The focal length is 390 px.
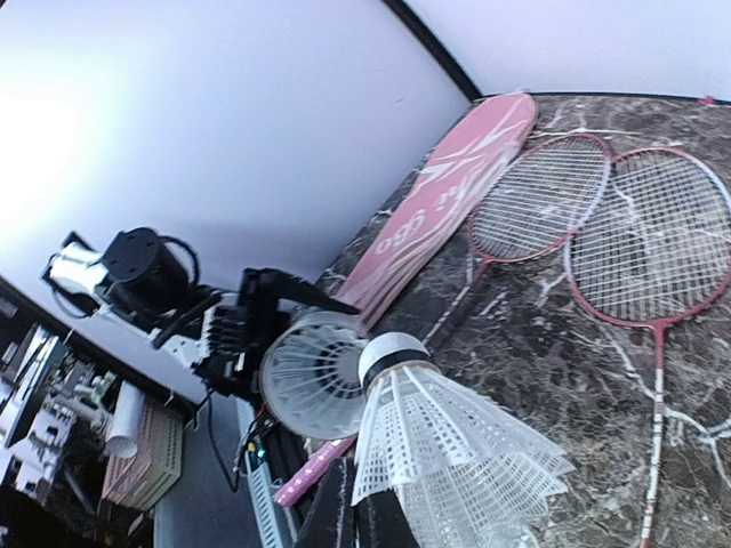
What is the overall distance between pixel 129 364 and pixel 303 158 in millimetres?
605

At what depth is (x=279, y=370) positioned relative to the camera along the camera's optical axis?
0.214 m

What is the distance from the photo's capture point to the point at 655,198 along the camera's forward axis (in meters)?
0.335

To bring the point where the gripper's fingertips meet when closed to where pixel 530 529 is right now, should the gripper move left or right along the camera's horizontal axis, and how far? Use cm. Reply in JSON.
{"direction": "right", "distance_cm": 14.4}

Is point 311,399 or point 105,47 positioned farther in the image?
point 105,47

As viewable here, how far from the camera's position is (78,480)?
8.453 ft

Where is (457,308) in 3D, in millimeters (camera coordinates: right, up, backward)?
(128, -43, -477)

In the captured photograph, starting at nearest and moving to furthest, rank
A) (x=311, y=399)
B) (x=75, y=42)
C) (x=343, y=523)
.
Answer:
(x=343, y=523) → (x=311, y=399) → (x=75, y=42)

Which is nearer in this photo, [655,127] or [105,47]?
[655,127]

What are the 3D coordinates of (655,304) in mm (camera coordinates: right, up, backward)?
(272, -27, -282)

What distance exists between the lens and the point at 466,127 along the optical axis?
0.711 metres

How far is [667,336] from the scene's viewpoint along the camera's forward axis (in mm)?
259

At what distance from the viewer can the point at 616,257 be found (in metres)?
0.341

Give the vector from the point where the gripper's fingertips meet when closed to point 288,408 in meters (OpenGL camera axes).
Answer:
(-0.037, -0.022, -0.113)

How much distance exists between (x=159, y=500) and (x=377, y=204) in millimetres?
860

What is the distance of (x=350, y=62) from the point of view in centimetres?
73.2

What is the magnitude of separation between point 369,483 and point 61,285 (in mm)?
589

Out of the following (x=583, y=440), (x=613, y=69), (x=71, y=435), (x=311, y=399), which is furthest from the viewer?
(x=71, y=435)

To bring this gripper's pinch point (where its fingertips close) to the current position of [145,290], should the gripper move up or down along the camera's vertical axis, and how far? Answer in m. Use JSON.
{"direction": "up", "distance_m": 0.039}

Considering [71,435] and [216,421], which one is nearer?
[216,421]

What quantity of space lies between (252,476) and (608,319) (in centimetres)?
54.5

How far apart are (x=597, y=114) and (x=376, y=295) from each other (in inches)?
17.60

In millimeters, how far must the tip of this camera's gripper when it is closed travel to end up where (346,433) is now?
110

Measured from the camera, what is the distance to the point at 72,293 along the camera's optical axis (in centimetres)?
48.9

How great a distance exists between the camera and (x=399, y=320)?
0.549 meters

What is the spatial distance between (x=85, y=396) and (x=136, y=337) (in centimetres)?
68.6

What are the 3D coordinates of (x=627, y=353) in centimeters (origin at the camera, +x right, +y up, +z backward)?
(24.0, -6.9, -28.2)
